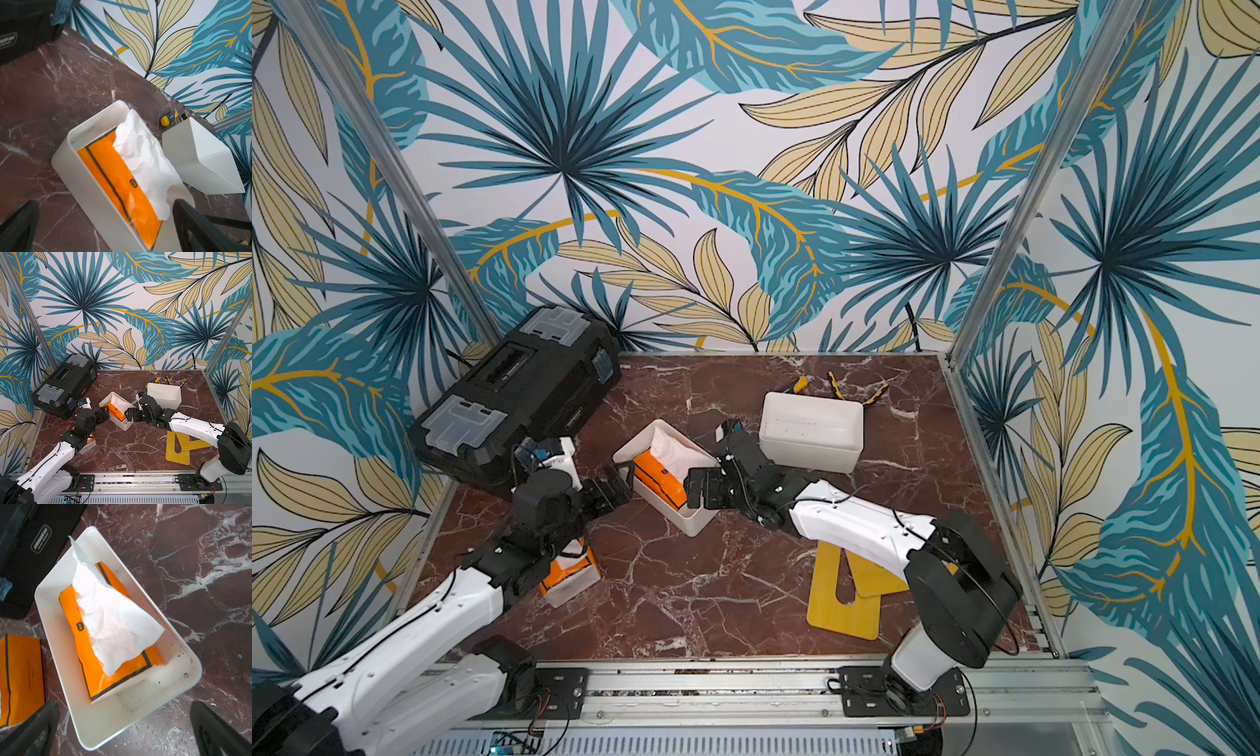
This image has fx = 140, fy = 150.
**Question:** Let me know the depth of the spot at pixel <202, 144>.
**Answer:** From the viewpoint of this photo, the spot at pixel <202, 144> is 49.7 centimetres away.

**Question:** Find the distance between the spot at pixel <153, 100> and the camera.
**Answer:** The spot at pixel <153, 100> is at a depth of 52.3 centimetres.

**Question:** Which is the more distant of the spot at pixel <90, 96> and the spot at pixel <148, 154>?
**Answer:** Looking at the spot at pixel <90, 96> and the spot at pixel <148, 154>, the one further back is the spot at pixel <90, 96>.

